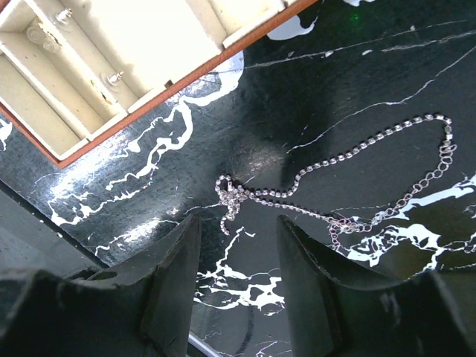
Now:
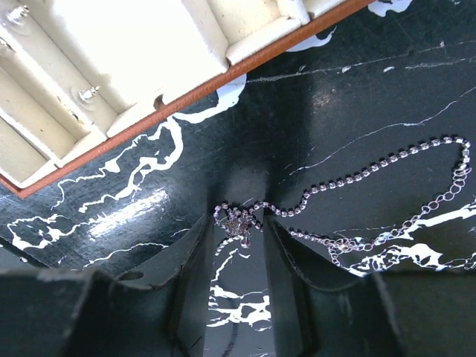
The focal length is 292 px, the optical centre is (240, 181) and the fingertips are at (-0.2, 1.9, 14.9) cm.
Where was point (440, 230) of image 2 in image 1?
[435, 209]
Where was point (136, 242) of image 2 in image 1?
[154, 219]
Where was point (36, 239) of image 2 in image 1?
[70, 216]
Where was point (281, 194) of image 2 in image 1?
[280, 172]
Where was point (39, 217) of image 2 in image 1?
[73, 194]
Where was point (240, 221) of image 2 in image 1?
[244, 199]
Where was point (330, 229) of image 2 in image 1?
[328, 207]
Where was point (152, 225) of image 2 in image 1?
[167, 203]
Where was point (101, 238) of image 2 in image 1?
[124, 215]
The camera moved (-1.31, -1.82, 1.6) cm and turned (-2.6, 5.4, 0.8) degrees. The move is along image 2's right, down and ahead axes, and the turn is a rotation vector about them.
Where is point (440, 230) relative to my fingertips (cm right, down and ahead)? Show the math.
Match in image 1: (435, 209)
Lens distortion: small
Corrected for the turn = (435, 209) rotated by (2.6, -5.4, -0.8) degrees = (397, 192)
Disparity in x = 397 - 440 = -43 px
Pixels from centre = 397 - 240 = 157 px
Depth = (focal length * move right - pixels from centre * move ahead) / disparity = (292 * (-1.31) - 157 * 1.6) / (-43) = (-382.52 - 251.2) / (-43) = -633.72 / (-43) = 14.7 cm
Right of the camera = (x - centre x) * depth / focal length = (440 - 240) * 14.7 / 292 = 10.1 cm
Down from the camera = (y - centre y) * depth / focal length = (230 - 181) * 14.7 / 292 = 2.5 cm
From the fingertips = (right, down, depth) - fingertips = (10.1, 2.5, 14.7) - (-0.2, 1.9, 14.9) = (10.3, 0.6, -0.2) cm
If I closed now, would that point be between the fingertips? no
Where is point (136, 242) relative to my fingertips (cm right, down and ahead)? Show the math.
Match in image 1: (154, 219)
Lens distortion: small
Corrected for the turn = (154, 219) rotated by (2.6, -5.4, -0.8) degrees = (124, 208)
Disparity in y = 208 - 242 = -34 px
Pixels from centre = 208 - 181 = 27 px
Depth = (focal length * move down - pixels from centre * move ahead) / disparity = (292 * (-1.82) - 27 * 1.6) / (-34) = (-531.44 - 43.2) / (-34) = -574.64 / (-34) = 16.9 cm
Right of the camera = (x - centre x) * depth / focal length = (136 - 240) * 16.9 / 292 = -6.0 cm
Down from the camera = (y - centre y) * depth / focal length = (242 - 181) * 16.9 / 292 = 3.5 cm
From the fingertips = (right, down, depth) - fingertips = (-6.0, 3.5, 16.9) - (-0.2, 1.9, 14.9) = (-5.8, 1.6, 2.0) cm
If I closed now, would that point be between the fingertips? no
